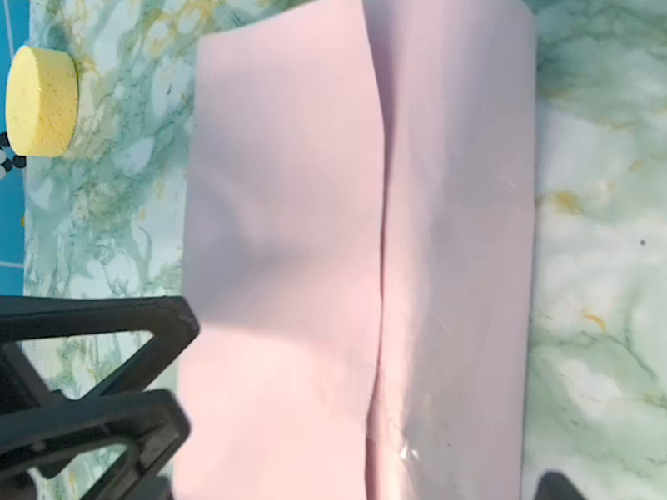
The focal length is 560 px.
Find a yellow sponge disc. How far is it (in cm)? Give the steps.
Position in the image: (43, 80)
Edge pixels: (38, 155), (45, 49)
Span in pixels = √((45 - 38)² + (155 - 49)²) = 106 px
Actual span ≈ 9.6 cm
Distance = focal length × actual span / span in pixels = 560 × 9.6 / 106 = 50.7 cm
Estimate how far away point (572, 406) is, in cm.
21.0
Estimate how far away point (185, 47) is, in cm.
40.6
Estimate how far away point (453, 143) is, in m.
0.171
